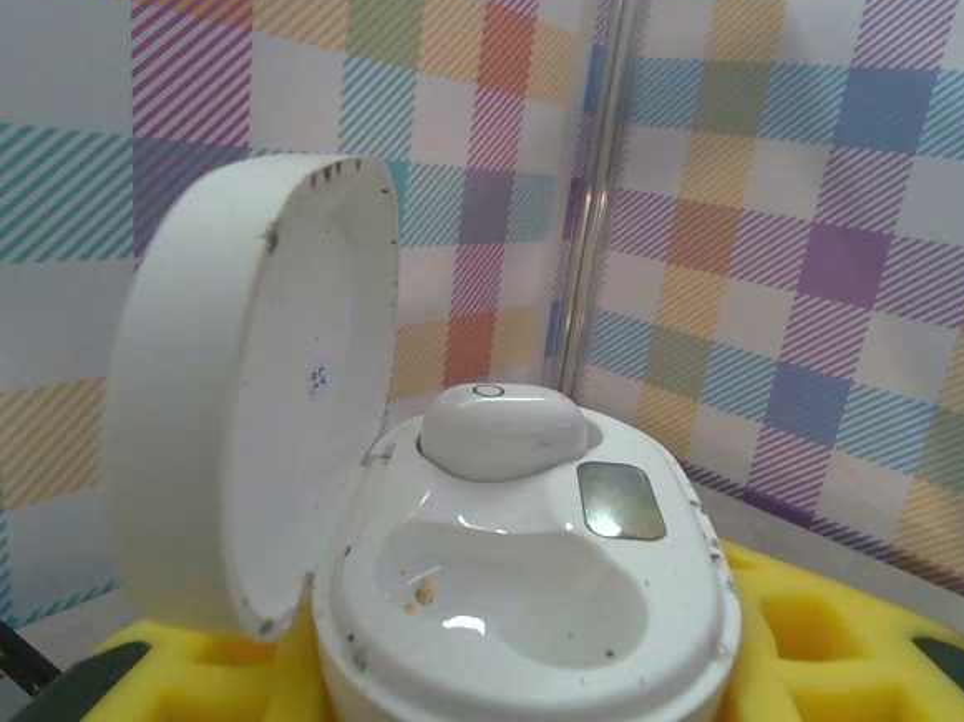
Using column numbers that increase to the right, is the column of the white earbud located at (485, 432) the smaller number compared with the lid?
no

First claim: the white earbud located at (485, 432) is closer to the camera than the lid. Second claim: the lid is closer to the camera than the white earbud located at (485, 432). Which should be accepted, the second claim or the first claim?
the second claim

To push the lid aside, should the gripper travel along the right or left part of the frame?
left

